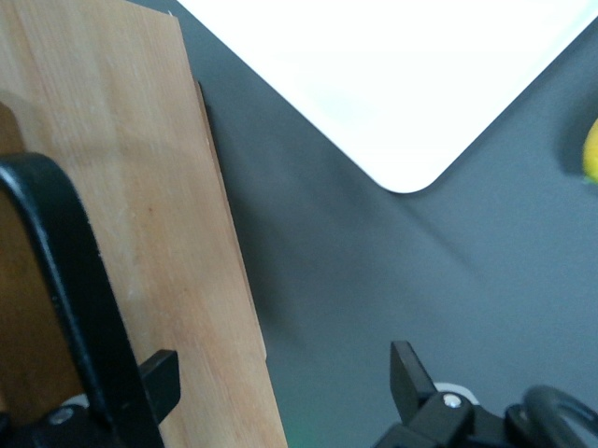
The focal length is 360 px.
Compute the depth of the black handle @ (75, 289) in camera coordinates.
~8.2 cm
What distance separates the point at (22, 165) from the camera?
~8.0 cm
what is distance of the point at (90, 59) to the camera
~15.7 cm
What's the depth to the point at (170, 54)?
~20.7 cm
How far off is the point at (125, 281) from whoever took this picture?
~15.6 cm
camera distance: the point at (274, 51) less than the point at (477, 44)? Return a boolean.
false
